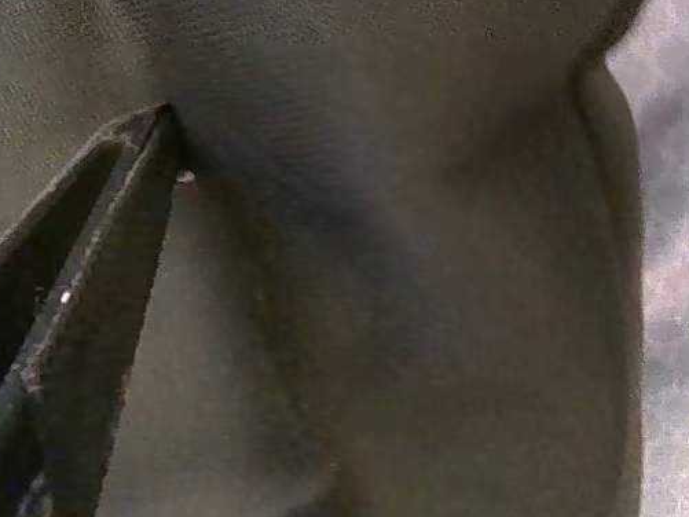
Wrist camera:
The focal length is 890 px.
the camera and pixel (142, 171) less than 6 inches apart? Yes
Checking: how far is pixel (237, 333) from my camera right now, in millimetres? 134 millimetres
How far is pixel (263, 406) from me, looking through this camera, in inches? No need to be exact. 5 inches
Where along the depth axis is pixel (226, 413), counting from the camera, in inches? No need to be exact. 5 inches
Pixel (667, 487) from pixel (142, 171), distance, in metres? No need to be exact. 0.11 metres
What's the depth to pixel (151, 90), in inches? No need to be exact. 5 inches
